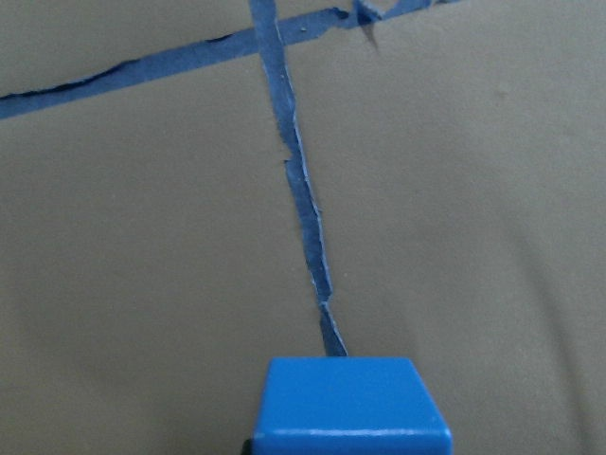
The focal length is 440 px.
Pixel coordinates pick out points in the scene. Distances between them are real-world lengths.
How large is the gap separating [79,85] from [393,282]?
14.7 cm

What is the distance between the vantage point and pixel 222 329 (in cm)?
17.4

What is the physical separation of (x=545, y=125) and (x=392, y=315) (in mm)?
91

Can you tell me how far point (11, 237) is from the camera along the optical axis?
7.08 inches

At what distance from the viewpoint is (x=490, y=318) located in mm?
167

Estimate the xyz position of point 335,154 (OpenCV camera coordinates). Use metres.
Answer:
(0.012, -0.028, 0.169)

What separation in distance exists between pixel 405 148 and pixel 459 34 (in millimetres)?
47

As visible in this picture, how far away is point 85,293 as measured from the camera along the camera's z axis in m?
0.178

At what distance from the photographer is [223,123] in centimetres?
17.2

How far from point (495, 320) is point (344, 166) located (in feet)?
0.270

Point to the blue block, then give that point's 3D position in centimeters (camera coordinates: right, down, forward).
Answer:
[350, 402], at (1.2, 4.6, 11.4)

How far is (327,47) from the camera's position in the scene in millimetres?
168

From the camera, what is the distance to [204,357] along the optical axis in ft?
0.575

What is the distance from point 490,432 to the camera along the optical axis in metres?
0.168

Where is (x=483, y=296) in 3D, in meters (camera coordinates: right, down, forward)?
(0.068, 0.027, 0.167)
